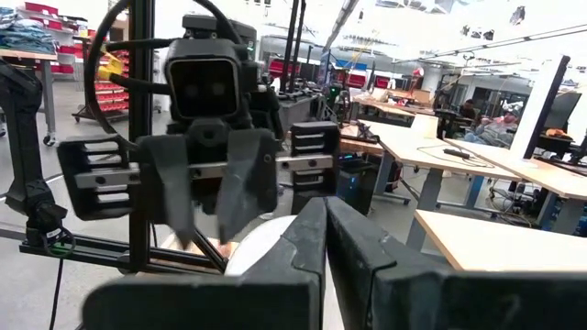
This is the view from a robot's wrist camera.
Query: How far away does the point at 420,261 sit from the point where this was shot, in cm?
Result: About 6.1 centimeters.
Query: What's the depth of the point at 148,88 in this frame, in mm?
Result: I'd say 204 millimeters.
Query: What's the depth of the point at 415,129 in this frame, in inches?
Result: Around 99.6 inches.
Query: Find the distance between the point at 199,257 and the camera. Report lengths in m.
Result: Roughly 0.711 meters.
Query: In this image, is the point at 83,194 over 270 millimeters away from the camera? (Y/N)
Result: N
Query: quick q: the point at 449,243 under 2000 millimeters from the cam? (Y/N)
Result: Y
